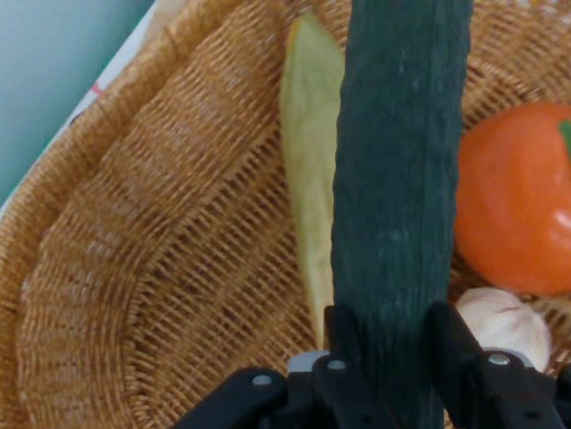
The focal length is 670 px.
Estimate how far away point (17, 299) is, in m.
0.302
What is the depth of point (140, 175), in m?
0.328
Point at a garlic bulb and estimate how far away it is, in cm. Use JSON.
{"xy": [501, 322], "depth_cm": 29.9}
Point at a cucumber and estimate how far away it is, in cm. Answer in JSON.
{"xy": [400, 123], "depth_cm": 17.9}
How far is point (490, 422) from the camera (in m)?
0.131
